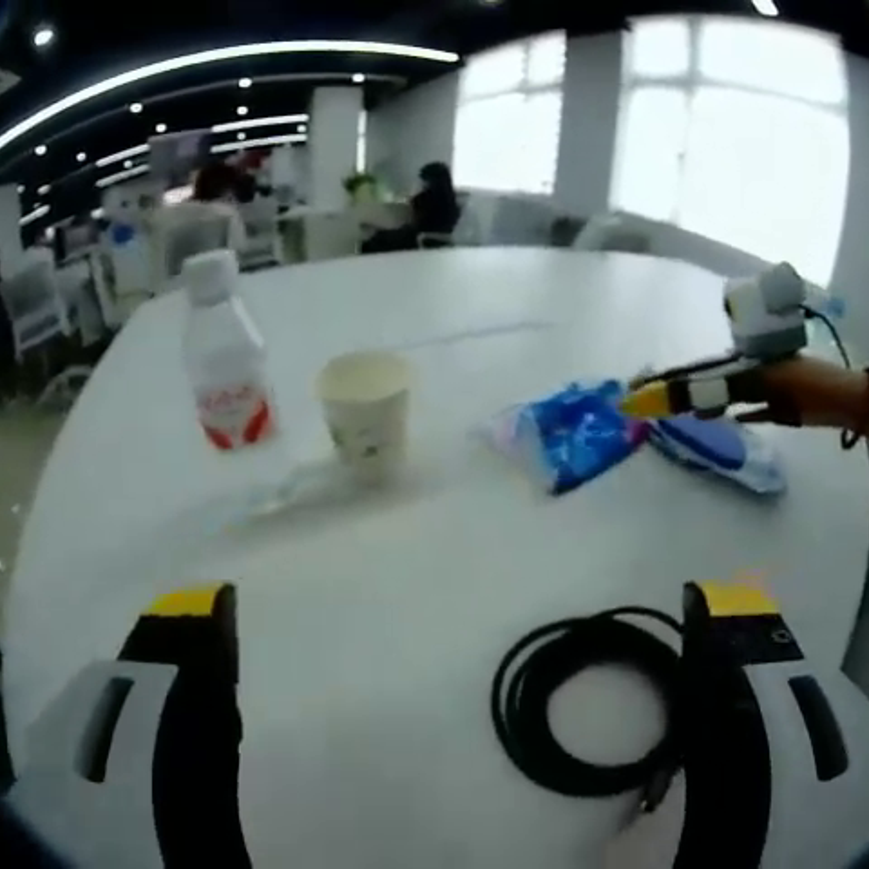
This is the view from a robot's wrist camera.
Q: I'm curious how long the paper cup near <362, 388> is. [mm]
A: 96
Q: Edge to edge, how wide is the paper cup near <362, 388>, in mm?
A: 55
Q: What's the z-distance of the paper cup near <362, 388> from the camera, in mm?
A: 263
